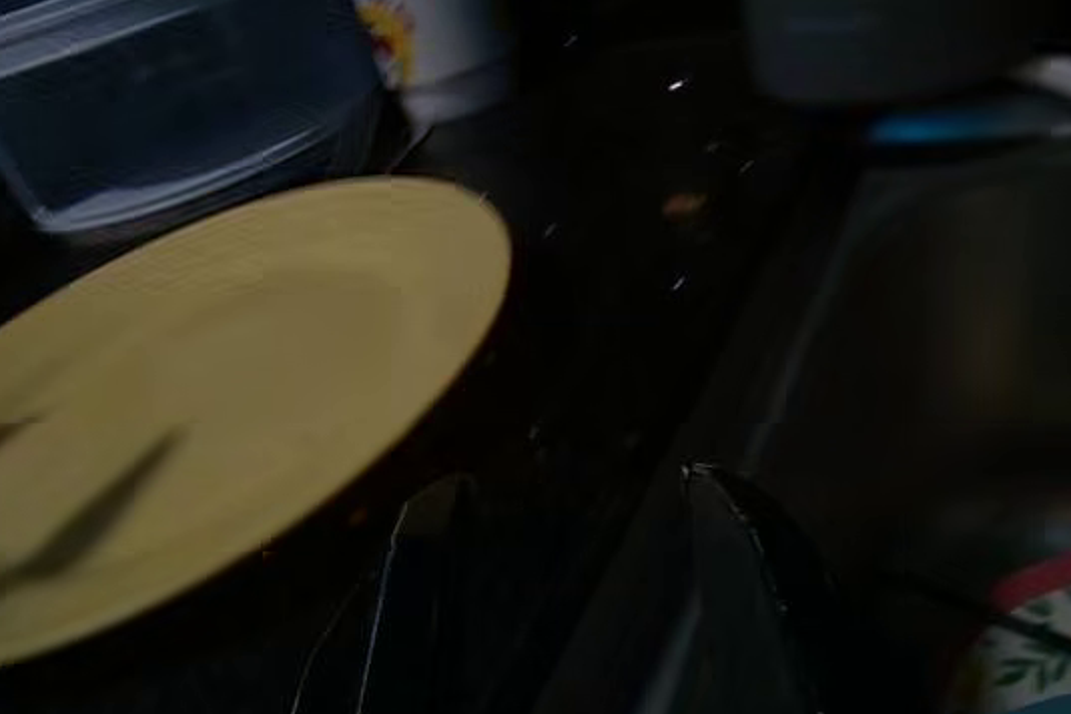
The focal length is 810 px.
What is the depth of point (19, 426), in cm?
26.4
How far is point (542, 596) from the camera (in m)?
0.160
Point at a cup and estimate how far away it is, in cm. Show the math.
Position in the image: (432, 11)
Edge pixels: (378, 55), (504, 13)
Apparent span = sqrt((504 - 378)**2 + (55 - 13)**2) = 133 px
True span ~ 7.1 cm
Distance = focal length * true span / apparent span = 810 * 7.1 / 133 = 43.2 cm
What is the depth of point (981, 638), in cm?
33.1
